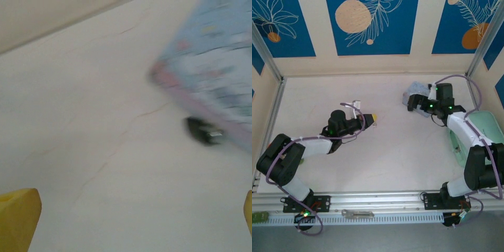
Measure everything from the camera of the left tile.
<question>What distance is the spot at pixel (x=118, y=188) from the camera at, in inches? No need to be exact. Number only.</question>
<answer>11</answer>
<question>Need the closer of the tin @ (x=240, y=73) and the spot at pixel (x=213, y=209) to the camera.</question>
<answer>tin @ (x=240, y=73)</answer>
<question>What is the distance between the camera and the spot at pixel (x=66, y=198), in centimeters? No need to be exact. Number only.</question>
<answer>33</answer>
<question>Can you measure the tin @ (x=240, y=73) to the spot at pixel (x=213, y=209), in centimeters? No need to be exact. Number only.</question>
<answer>14</answer>
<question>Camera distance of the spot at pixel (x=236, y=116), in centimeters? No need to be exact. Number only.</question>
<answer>16</answer>
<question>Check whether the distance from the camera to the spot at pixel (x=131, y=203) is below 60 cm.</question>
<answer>Yep.</answer>
